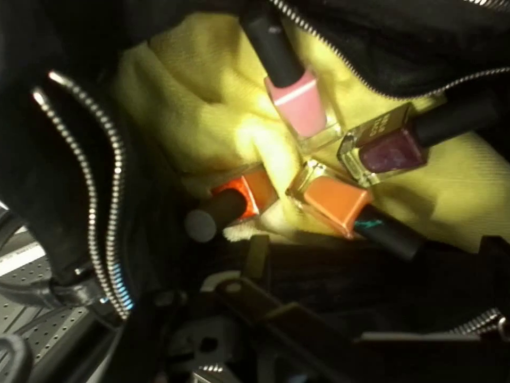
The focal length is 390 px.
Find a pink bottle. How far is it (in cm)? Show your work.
Location: (291, 84)
Edges: (266, 87), (303, 66)
Apparent size = sqrt((303 - 266)**2 + (87 - 66)**2) = 43 px
Physical size ~ 2.2 cm
Depth = focal length * physical size / apparent size = 390 * 2.2 / 43 = 20.0 cm
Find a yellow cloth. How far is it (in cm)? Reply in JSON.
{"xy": [189, 91], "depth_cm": 21.5}
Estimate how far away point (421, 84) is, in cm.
18.6
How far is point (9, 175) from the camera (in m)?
0.121
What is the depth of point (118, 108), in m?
0.139
